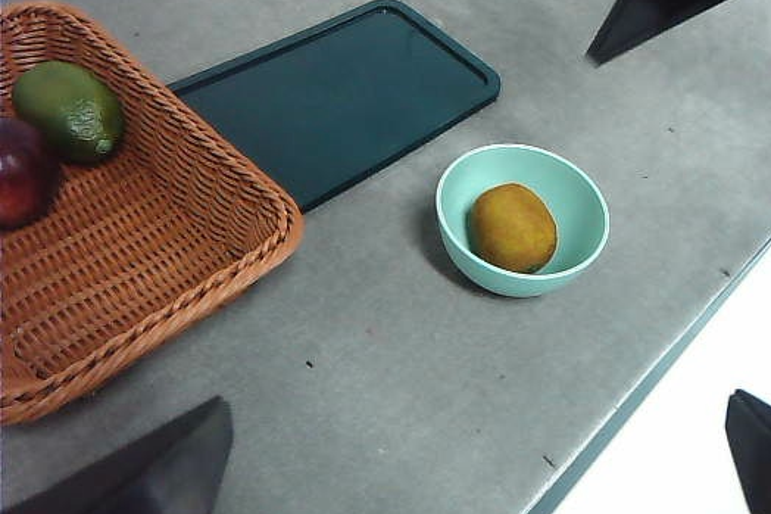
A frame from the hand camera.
Along the direction of approach, how far does the bowl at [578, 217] lie ahead of the tips?
Options: 7.8 centimetres | 16.8 centimetres | 36.1 centimetres | 77.5 centimetres
36.1 centimetres
Does the bowl lie left or right of the jaws?
Options: left | right
right
